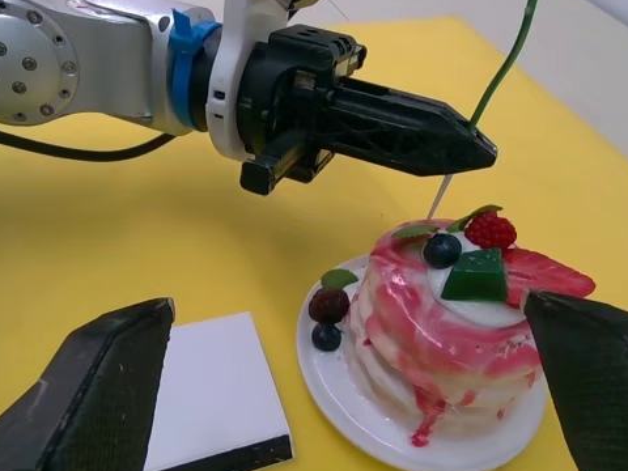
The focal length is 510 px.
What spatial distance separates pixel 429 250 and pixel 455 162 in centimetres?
4.1

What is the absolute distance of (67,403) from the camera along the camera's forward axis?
0.060 m

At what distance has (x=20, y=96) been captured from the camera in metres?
0.223

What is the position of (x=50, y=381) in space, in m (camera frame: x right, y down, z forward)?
(-0.034, 0.019, 0.064)

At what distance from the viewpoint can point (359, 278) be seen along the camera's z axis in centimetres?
26.5

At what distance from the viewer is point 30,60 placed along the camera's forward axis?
0.219 meters

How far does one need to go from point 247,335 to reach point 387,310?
0.267 ft

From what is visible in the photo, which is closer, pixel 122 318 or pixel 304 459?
pixel 122 318

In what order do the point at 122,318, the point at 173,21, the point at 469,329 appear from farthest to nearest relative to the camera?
the point at 173,21
the point at 469,329
the point at 122,318

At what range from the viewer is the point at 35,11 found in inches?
8.24

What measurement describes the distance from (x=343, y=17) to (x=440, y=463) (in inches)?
18.99

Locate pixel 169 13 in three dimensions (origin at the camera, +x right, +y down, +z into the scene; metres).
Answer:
(-0.062, -0.095, 0.221)

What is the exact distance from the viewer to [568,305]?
8.9cm

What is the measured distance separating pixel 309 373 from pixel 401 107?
0.405 ft

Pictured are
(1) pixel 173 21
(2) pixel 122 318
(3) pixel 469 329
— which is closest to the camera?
(2) pixel 122 318

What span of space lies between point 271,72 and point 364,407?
0.148 meters

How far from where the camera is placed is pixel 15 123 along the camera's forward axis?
0.776 ft

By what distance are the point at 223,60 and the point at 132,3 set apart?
2.17 inches

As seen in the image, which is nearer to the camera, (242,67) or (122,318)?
(122,318)

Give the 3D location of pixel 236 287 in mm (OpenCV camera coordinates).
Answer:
(-42, 28, 275)

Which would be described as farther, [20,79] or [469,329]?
[20,79]

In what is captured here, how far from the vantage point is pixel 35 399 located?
0.061 meters

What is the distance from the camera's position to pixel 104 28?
21.6cm
